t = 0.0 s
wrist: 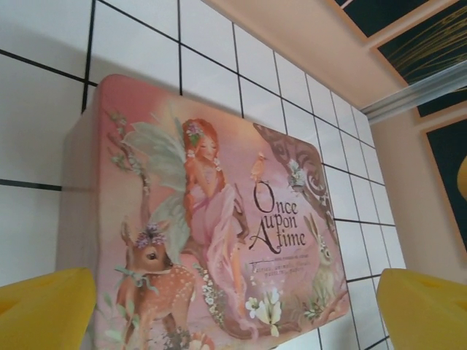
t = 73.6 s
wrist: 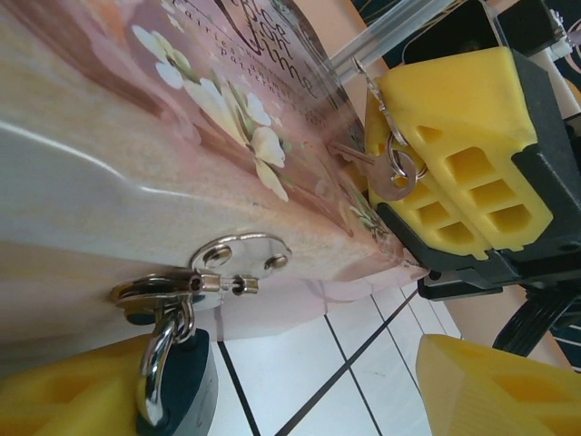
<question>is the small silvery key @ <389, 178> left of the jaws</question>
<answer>No.</answer>
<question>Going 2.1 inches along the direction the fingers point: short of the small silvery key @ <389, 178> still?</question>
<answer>No.</answer>
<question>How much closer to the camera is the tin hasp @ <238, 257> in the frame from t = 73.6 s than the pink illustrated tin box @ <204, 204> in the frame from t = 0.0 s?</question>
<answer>5 inches.</answer>
